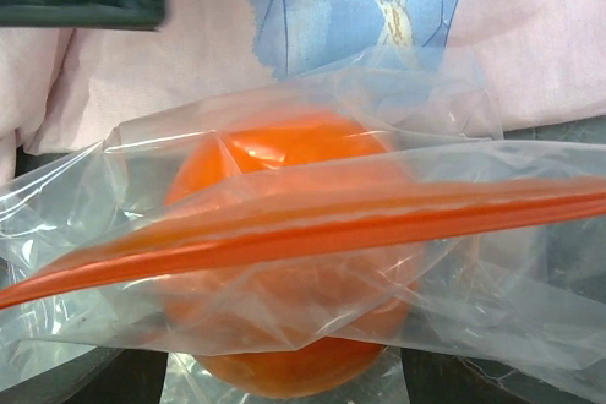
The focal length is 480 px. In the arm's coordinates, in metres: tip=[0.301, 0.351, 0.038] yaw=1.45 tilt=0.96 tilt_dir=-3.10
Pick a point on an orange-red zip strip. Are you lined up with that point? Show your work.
Orange-red zip strip: pixel (327, 222)
Going straight down, the gripper lands at: (282, 319)
Error right in the image ≈ 0.022 m
Error up in the image ≈ 0.023 m
Image right, in the arm's axes = (cos(yaw), sin(yaw)) = (cos(1.45), sin(1.45)) = (0.121, 0.993)
Image up, in the arm's axes = (-sin(yaw), cos(yaw)) = (-0.993, 0.121)
Move = error right × image right + error up × image up = 0.022 × (0.121, 0.993) + 0.023 × (-0.993, 0.121) = (-0.020, 0.025) m
Goal = tip + move = (0.301, 0.351) + (-0.020, 0.025) = (0.281, 0.376) m
Distance to move = √((-0.020)² + 0.025²) = 0.032 m
Lined up (within 0.02 m)? 0.032 ≥ 0.02, so no
